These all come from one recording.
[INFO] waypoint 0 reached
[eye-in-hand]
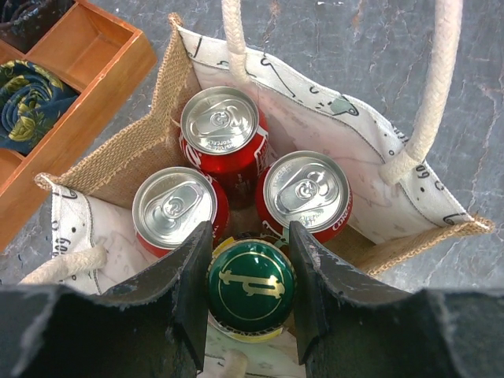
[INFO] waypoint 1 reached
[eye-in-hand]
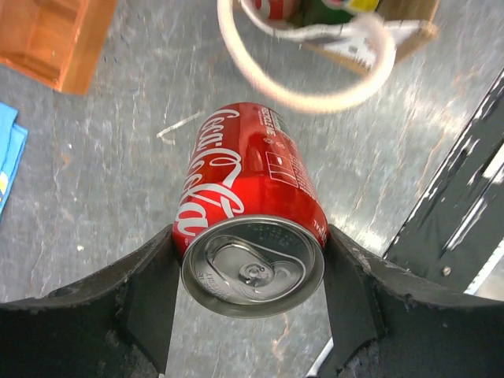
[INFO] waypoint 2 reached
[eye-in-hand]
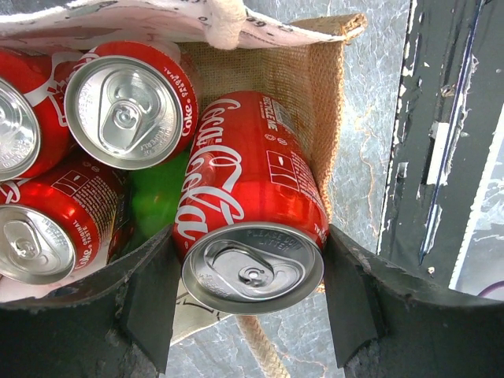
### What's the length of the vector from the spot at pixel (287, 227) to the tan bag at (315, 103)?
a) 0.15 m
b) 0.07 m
b

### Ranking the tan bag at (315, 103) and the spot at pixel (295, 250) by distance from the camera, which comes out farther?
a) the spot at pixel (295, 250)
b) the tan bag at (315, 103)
b

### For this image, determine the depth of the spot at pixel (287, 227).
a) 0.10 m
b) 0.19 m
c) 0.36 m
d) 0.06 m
a

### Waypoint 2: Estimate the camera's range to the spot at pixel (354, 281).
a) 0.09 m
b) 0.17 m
a

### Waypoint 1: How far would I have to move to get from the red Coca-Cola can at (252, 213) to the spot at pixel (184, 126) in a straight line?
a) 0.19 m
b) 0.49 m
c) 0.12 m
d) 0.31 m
d

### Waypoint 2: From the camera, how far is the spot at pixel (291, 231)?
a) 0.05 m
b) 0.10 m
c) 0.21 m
b

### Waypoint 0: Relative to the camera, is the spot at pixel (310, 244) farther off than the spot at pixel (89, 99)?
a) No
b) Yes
a

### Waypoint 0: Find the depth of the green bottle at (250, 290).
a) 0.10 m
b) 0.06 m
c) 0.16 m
a

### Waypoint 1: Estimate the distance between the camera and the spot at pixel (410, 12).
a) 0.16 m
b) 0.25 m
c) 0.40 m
b

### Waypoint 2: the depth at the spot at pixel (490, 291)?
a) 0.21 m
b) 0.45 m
b

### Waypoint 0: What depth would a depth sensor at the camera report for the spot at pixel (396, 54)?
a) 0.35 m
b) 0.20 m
a

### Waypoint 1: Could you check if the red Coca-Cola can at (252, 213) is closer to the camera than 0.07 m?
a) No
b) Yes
a

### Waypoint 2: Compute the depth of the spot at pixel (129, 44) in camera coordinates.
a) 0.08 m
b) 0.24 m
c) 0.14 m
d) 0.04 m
c

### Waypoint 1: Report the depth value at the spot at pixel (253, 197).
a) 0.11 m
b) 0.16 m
a

